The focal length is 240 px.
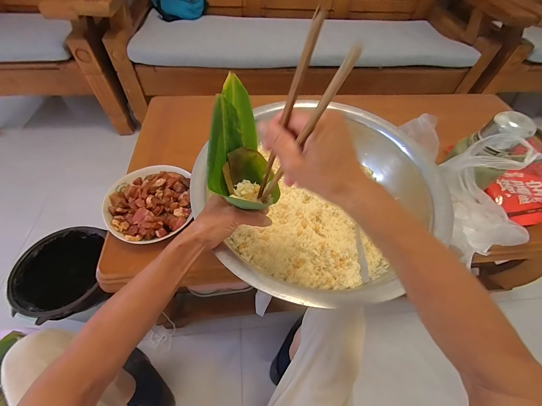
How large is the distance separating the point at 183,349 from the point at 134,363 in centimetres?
13.4

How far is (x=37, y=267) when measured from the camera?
638 millimetres

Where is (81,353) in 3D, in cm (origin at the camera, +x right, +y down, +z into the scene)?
(-19.0, 15.0, 24.4)

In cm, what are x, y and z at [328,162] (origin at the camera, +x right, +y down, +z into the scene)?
(4.8, -3.3, 20.3)

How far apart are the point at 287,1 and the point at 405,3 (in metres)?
0.651

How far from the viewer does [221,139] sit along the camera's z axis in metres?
0.287

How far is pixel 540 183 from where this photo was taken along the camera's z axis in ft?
1.783

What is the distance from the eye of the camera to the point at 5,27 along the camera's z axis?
102.6cm

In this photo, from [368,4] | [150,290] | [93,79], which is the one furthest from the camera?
[368,4]

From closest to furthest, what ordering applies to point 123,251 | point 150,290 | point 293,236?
point 150,290 < point 293,236 < point 123,251

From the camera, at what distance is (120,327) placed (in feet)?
0.870

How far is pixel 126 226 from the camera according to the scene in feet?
1.467

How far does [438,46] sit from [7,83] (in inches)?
73.50

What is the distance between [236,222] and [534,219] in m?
0.628

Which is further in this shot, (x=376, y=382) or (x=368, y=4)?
(x=368, y=4)

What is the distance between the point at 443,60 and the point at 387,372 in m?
1.245

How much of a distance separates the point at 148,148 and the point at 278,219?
1.297 feet

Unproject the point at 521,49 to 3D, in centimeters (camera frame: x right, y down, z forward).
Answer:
(109.9, -67.6, 107.4)

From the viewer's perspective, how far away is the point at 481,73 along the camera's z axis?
3.759 feet

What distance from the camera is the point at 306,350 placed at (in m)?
0.430

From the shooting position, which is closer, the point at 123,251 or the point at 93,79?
the point at 123,251

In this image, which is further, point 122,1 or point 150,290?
point 122,1

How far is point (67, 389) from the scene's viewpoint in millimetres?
230
